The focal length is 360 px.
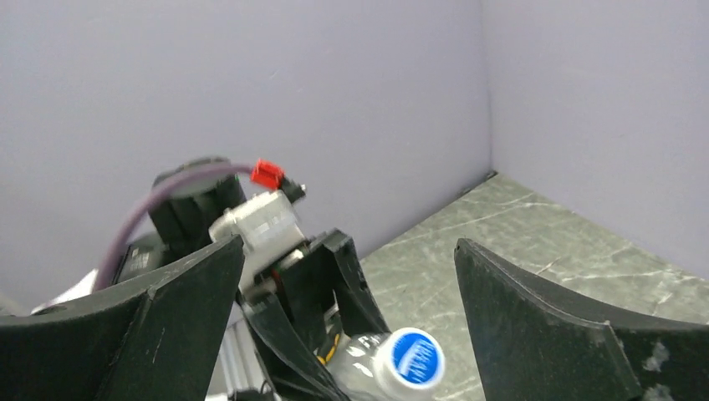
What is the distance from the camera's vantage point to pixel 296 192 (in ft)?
0.774

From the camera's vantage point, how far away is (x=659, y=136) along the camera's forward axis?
566 mm

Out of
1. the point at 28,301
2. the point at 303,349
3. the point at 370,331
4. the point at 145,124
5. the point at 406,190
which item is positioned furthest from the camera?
the point at 406,190

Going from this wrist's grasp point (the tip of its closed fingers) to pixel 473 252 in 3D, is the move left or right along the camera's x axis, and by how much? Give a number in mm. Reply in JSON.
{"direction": "right", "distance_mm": 45}

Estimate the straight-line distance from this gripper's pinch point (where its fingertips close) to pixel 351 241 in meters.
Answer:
0.126

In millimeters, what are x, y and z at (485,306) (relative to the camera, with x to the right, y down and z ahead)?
(38, 33, 112)

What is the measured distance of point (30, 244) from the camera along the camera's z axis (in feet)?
1.836

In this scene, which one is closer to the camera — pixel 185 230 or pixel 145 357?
pixel 145 357

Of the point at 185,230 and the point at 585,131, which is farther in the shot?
the point at 585,131

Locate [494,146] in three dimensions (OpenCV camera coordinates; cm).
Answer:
(34.4, -13.5, 93.2)

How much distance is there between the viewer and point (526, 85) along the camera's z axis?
0.750 m

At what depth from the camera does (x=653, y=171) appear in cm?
59.9

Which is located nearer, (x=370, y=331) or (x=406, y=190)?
(x=370, y=331)

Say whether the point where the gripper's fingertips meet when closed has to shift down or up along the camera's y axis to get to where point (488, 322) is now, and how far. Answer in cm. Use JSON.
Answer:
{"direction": "down", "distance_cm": 1.9}

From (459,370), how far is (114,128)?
0.667 meters

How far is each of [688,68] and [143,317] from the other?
67.5 centimetres

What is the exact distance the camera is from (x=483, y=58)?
31.71 inches

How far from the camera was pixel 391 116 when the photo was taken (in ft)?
2.488

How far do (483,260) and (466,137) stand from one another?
0.817 m

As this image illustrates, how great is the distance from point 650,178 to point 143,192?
2.807 feet

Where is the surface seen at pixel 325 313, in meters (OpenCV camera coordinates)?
(-0.029, 0.094, 0.297)

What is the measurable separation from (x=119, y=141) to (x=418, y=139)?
0.568 meters

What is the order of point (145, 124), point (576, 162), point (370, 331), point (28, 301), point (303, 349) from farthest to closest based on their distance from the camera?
point (576, 162) > point (28, 301) > point (145, 124) > point (370, 331) > point (303, 349)

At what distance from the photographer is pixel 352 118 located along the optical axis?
0.718m

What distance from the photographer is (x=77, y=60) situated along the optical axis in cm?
49.0

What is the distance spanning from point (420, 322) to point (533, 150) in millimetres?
461

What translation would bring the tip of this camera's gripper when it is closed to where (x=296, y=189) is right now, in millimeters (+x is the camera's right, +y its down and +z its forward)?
(-36, -25, 86)
